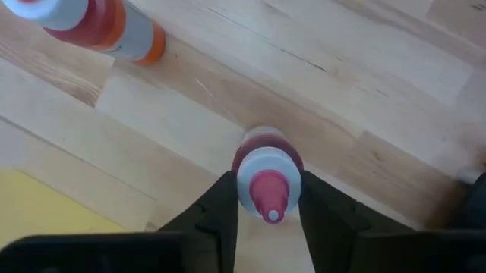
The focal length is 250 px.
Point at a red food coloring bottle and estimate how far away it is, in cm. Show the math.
Position in the image: (266, 176)
Opposite edges: (236, 172), (301, 178)
Apparent size = sqrt((301 - 236)**2 + (178 - 172)**2) = 65 px
Actual size ~ 2.5 cm
Distance from the camera = focal length * actual size / apparent size = 250 * 2.5 / 65 = 9.6 cm
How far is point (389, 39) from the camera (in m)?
0.175
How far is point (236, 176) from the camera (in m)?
0.099
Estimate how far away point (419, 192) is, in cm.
19.1
